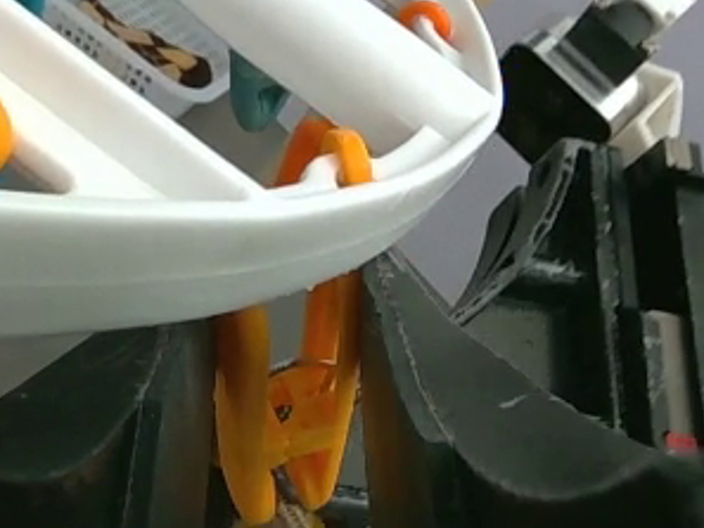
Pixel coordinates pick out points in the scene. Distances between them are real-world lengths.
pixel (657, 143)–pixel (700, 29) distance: 65 cm.
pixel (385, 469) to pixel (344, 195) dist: 3 cm.
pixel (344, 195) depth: 12 cm.
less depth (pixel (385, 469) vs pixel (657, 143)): Pixel (385, 469).
